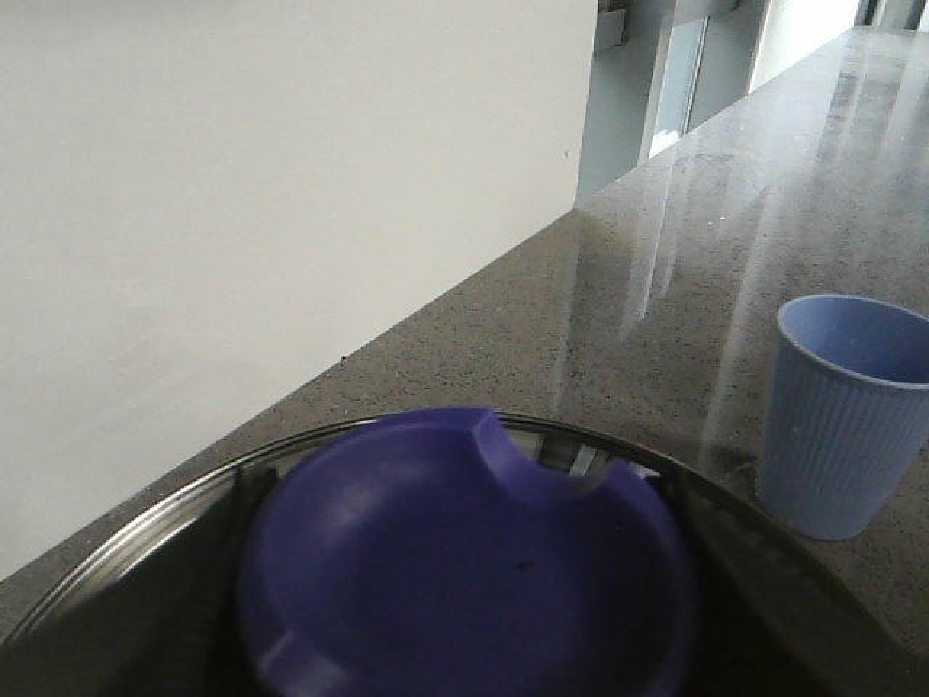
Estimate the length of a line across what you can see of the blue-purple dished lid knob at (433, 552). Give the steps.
Physical size ≈ 5.1 cm
Edge pixels: (246, 552), (684, 552)
Size in the image = 684 − 246 = 438 px
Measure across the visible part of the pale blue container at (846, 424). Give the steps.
Physical size ≈ 12.3 cm
Edge pixels: (832, 538), (863, 298)
Size in the image = √((863 − 832)² + (538 − 298)²) = 242 px
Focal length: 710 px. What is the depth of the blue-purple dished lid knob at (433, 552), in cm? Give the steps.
Depth = focal length × physical size ÷ size in the image = 710 × 5.1 ÷ 438 = 8.3 cm
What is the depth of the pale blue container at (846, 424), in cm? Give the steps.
Depth = focal length × physical size ÷ size in the image = 710 × 12.3 ÷ 242 = 36.1 cm
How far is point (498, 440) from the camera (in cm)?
10.0
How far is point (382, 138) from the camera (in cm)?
45.7
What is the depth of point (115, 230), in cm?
31.9
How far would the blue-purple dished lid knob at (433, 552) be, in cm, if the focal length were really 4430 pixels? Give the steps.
Depth = focal length × physical size ÷ size in the image = 4430 × 5.1 ÷ 438 = 51.6 cm
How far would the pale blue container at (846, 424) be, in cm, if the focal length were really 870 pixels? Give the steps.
Depth = focal length × physical size ÷ size in the image = 870 × 12.3 ÷ 242 = 44.2 cm
